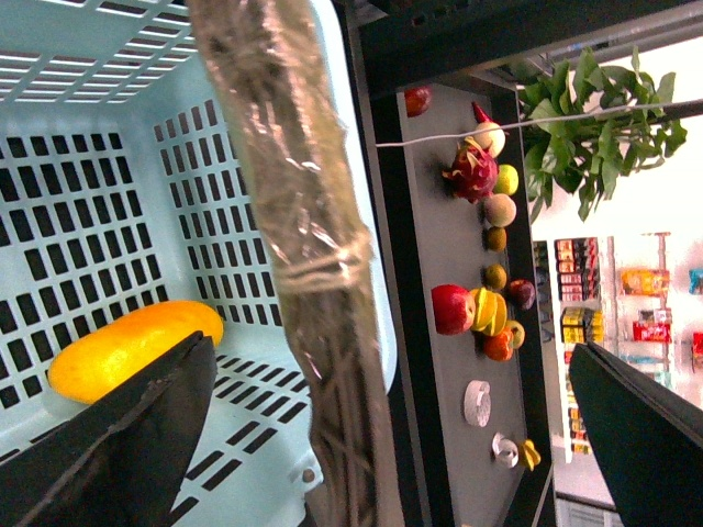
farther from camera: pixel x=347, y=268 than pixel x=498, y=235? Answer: no
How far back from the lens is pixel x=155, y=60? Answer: about 29.0 cm
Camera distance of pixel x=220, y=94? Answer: about 6.7 cm
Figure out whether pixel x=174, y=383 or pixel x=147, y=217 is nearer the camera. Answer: pixel x=174, y=383
